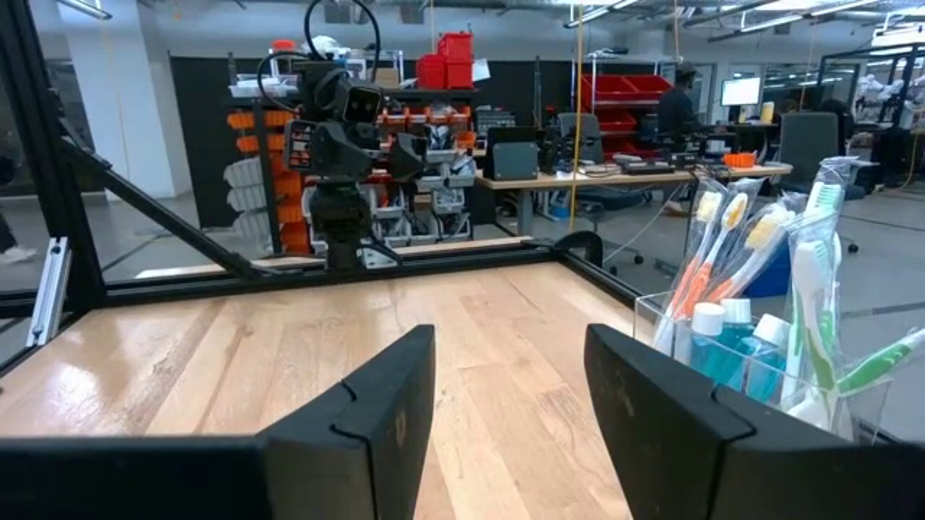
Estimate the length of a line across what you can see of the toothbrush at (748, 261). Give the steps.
Physical size ≈ 8.7 cm
Opposite edges: (724, 298), (784, 210)
Size in the image = √((784 - 724)² + (298 - 210)²) = 107 px
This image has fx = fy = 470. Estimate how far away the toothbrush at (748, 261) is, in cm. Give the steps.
Depth = focal length · physical size / size in the image = 470 · 8.7 / 107 = 38.2 cm
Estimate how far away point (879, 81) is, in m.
4.860
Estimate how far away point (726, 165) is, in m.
2.818
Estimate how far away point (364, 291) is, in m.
0.712
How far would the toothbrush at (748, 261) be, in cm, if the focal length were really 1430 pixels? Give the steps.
Depth = focal length · physical size / size in the image = 1430 · 8.7 / 107 = 116.3 cm
